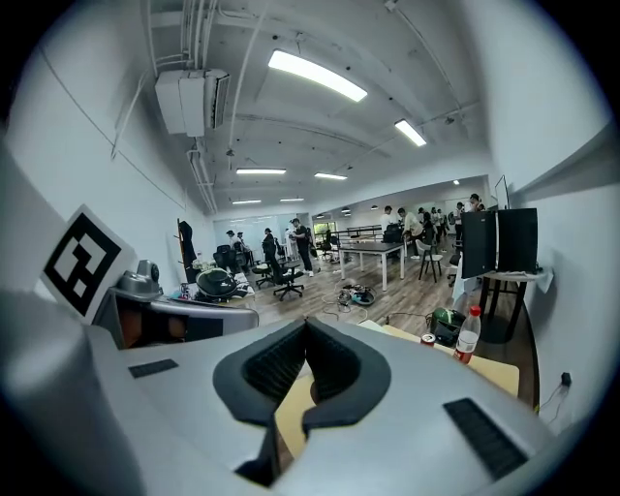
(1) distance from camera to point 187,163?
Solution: 266 centimetres.
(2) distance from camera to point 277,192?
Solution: 563 centimetres.
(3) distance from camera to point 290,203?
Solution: 563 centimetres.
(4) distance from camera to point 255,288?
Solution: 343 centimetres.
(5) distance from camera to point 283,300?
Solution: 264 centimetres.
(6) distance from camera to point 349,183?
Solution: 549 centimetres.
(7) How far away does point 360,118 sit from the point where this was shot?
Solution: 240 centimetres.
